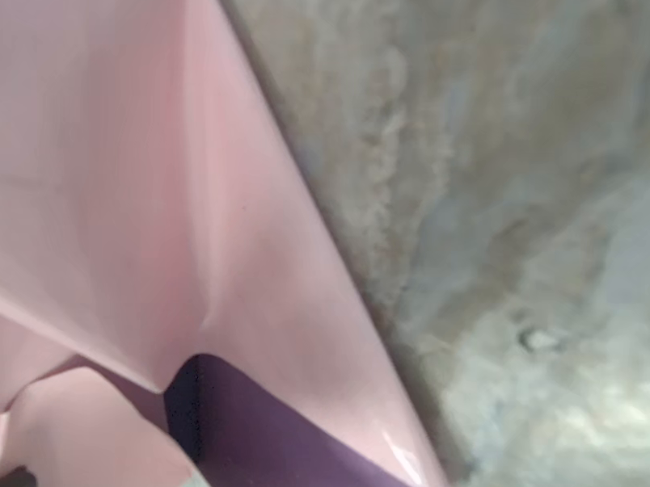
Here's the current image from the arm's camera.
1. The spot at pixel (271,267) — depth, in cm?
9.7 cm
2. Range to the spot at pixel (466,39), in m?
0.064 m
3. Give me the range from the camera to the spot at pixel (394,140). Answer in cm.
7.5 cm
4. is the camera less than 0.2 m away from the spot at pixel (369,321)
yes
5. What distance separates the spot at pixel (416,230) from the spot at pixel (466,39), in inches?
0.9 in
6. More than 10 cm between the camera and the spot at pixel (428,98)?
no
